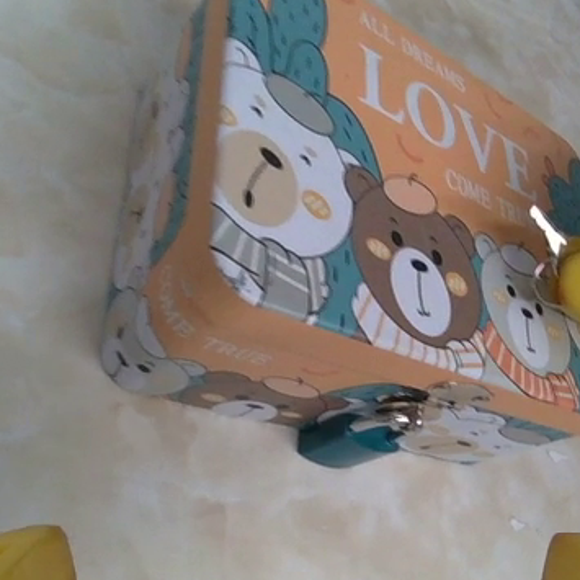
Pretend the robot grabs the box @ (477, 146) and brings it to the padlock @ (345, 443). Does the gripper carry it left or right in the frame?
left
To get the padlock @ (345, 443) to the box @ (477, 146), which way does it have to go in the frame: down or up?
up
